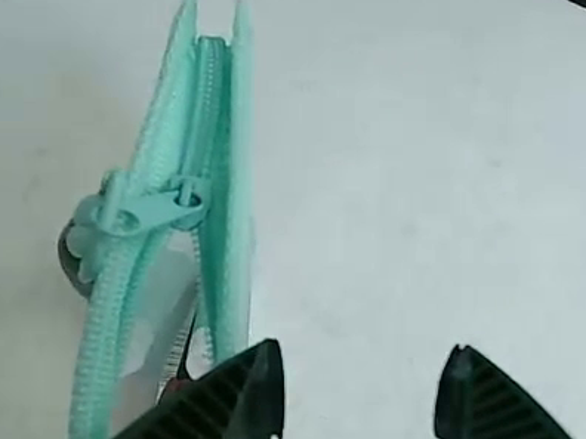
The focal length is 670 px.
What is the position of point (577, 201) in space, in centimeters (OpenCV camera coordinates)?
(15.7, -1.0, 37.0)

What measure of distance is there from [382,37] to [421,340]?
17.0 cm

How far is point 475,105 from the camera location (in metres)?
0.377

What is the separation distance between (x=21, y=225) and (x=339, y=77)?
182 mm

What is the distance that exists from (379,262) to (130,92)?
0.513 feet

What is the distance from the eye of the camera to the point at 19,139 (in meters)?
0.341

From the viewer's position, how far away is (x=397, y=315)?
0.340 meters

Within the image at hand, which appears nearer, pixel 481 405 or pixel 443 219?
pixel 481 405

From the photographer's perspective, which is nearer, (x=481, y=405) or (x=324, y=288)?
(x=481, y=405)

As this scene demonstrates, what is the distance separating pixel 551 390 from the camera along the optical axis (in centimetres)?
34.1

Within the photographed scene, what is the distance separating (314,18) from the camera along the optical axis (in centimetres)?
37.9

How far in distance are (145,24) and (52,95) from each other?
0.204ft

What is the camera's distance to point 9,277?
1.056 feet

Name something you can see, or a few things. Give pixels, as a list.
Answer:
- pouch (210, 130)

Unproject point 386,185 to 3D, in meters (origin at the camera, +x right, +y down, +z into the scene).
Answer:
(0.050, -0.018, 0.358)

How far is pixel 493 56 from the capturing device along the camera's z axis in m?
0.387

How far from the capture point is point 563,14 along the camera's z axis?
401 millimetres
